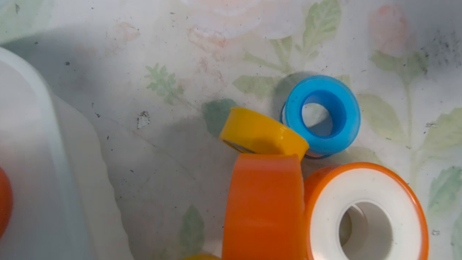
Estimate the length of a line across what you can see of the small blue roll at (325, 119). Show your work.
Physical size ~ 5.3 cm
Opposite edges: (299, 82), (345, 148)
Apparent size = sqrt((345 - 299)**2 + (148 - 82)**2) = 80 px
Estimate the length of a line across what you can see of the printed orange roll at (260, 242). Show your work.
Physical size ~ 2.5 cm
Opposite edges: (223, 241), (305, 244)
Apparent size = sqrt((305 - 223)**2 + (244 - 241)**2) = 82 px
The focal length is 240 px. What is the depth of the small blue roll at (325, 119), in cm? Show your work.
Distance = focal length * physical size / apparent size = 240 * 5.3 / 80 = 15.9 cm
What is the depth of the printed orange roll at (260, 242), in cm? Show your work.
Distance = focal length * physical size / apparent size = 240 * 2.5 / 82 = 7.3 cm
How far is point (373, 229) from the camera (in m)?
0.143
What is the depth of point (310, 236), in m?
0.128
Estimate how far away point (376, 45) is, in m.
0.207
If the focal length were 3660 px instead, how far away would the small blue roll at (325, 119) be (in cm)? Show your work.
Distance = focal length * physical size / apparent size = 3660 * 5.3 / 80 = 242.5 cm
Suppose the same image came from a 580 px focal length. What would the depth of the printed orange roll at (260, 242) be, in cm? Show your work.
Distance = focal length * physical size / apparent size = 580 * 2.5 / 82 = 17.7 cm
